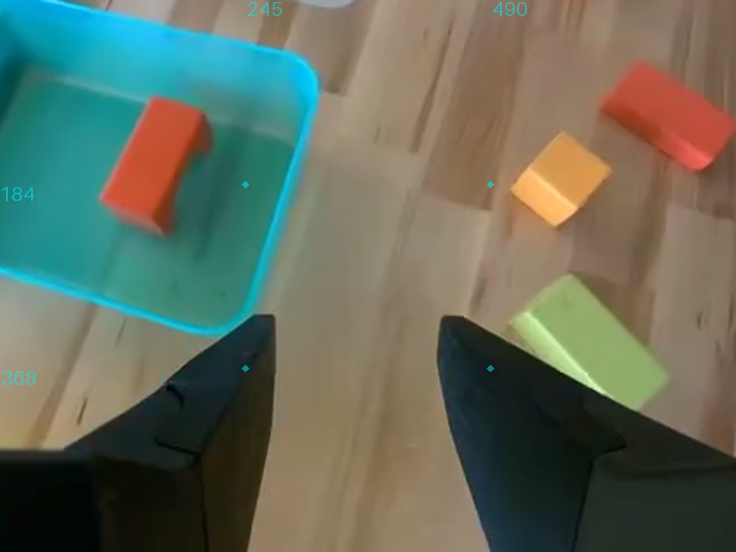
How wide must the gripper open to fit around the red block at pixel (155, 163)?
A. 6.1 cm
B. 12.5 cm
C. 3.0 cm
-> C
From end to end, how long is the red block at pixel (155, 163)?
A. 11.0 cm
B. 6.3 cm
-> B
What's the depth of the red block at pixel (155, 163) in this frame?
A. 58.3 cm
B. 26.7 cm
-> B
